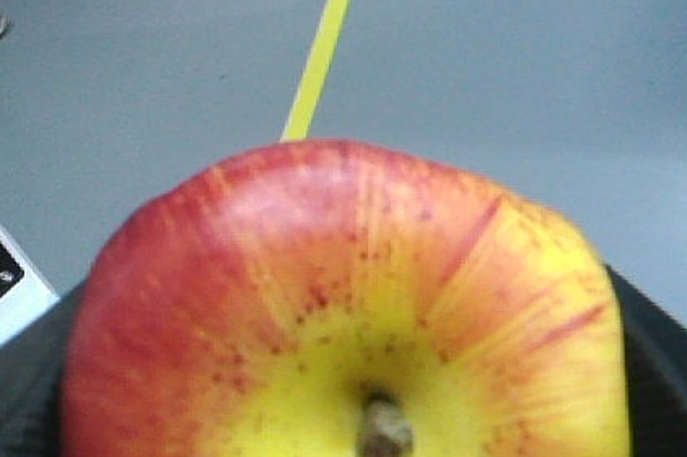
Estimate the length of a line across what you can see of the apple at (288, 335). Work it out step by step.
True span: about 6.2 cm
Endpoints: (72, 335), (621, 335)
Apparent span = 621 - 72 = 549 px
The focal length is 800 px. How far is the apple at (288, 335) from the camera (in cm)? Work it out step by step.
Distance = focal length * true span / apparent span = 800 * 6.2 / 549 = 9.0 cm
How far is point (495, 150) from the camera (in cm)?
149.3
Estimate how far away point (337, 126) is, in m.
1.671
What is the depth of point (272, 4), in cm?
202.8
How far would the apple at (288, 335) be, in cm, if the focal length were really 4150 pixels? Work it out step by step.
Distance = focal length * true span / apparent span = 4150 * 6.2 / 549 = 46.9 cm
